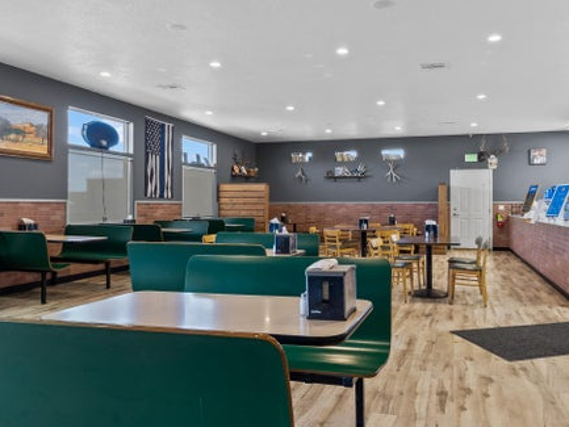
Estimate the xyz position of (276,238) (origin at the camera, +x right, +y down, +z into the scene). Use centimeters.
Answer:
(-5, 20, 373)

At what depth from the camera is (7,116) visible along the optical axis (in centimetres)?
716

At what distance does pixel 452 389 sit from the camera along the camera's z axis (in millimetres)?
3046

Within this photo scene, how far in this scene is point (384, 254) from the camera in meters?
7.51

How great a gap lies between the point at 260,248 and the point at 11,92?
569 cm

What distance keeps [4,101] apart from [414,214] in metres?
9.80

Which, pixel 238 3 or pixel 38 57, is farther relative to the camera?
pixel 38 57

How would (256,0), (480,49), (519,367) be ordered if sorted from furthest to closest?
(480,49) > (256,0) > (519,367)

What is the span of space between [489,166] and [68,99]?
9.97 metres

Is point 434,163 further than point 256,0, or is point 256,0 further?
point 434,163

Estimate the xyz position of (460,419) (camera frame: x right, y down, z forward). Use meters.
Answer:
(1.02, 1.19, 2.60)

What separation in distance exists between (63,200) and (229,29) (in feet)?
14.5

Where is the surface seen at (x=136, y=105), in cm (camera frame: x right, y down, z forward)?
(-286, -211, 960)

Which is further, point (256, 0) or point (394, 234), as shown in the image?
point (394, 234)

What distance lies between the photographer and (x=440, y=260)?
10032 millimetres

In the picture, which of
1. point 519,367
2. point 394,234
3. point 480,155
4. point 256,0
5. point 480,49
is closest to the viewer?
point 519,367

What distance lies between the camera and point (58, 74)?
752 centimetres

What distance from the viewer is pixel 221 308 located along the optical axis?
197 centimetres

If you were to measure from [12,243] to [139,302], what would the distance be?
497 centimetres

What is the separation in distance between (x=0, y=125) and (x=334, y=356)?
6.64 metres

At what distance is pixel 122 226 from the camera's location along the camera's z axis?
287 inches

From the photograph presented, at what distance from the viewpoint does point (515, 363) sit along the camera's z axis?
351cm

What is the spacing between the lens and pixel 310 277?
170 cm
